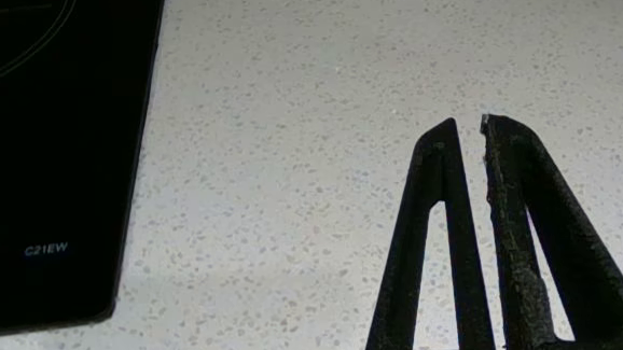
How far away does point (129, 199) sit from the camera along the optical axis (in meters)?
0.395

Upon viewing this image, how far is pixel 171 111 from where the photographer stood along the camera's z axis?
437 mm

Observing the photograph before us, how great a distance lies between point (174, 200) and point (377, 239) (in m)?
0.115

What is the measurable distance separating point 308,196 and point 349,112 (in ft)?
0.210

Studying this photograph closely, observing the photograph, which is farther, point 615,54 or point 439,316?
point 615,54

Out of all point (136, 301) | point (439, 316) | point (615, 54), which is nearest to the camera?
point (439, 316)

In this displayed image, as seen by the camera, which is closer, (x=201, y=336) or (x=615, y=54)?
(x=201, y=336)

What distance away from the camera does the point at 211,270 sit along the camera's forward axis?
0.360 m

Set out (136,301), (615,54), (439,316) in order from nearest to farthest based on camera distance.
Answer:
(439,316)
(136,301)
(615,54)

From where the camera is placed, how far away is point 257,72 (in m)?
0.448

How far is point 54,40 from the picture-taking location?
1.594ft

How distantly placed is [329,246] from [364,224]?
0.022m

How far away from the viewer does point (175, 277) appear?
36.2cm

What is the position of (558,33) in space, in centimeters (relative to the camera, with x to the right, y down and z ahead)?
(16.1, -9.2, 43.5)

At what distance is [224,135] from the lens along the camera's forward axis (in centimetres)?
41.8

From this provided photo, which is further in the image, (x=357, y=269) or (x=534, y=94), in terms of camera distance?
(x=534, y=94)

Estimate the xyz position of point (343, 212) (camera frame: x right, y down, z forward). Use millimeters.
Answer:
(17, 20, 371)

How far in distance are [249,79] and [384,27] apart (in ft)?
0.311

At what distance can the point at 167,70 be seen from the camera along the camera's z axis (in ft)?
1.511

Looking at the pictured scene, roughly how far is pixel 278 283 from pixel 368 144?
9.8cm

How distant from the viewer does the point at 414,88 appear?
1.380 ft

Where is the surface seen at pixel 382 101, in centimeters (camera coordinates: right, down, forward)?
(4.3, -4.4, 41.8)

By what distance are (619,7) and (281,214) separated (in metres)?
0.268
